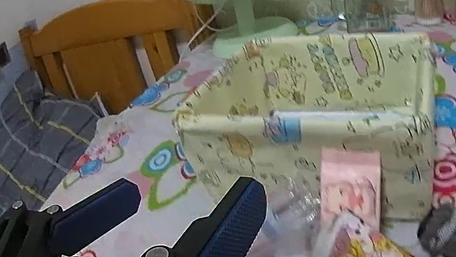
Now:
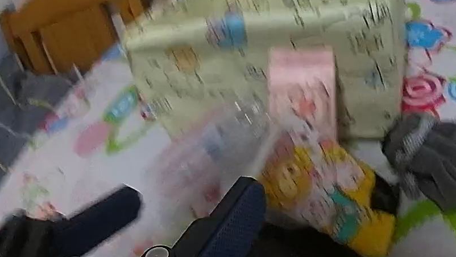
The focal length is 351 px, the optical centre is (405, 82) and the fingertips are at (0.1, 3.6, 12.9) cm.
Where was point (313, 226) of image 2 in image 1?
out of view
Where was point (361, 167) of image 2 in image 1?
[402, 252]
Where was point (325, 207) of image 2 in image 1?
out of view
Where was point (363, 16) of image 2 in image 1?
[407, 128]
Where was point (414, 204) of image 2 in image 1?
out of view
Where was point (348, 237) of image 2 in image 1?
out of view
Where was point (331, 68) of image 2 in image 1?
[378, 168]
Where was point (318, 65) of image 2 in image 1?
[366, 165]
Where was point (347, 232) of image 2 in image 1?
out of view
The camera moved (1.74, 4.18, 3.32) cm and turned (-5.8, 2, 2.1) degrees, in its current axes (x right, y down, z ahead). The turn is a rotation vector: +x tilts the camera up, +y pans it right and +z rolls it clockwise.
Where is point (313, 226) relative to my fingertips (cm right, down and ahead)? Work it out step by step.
Match in image 1: out of view, so can't triangulate
Estimated depth: about 14.0 cm
Right of the camera: about -4.0 cm
Down from the camera: about 6.2 cm
Offset = (right, down, depth) - fingertips = (-4.0, 6.2, 14.0) - (0.1, 3.6, 12.9) = (-4.1, 2.6, 1.1) cm
Is that point where the fingertips would close? no
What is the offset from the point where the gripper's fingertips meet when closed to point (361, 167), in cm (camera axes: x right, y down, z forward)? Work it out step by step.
Match in image 1: (402, 252)
Lens distortion: too large to triangulate
Estimated depth: about 17.8 cm
Right of the camera = (x - centre x) * depth / focal length = (361 - 405) * 17.8 / 351 = -2.2 cm
Down from the camera = (y - centre y) * depth / focal length = (167 - 82) * 17.8 / 351 = 4.3 cm
Offset = (right, down, depth) - fingertips = (-2.2, 4.3, 17.8) - (0.1, 3.6, 12.9) = (-2.3, 0.7, 4.9) cm
Is that point where the fingertips would close? no
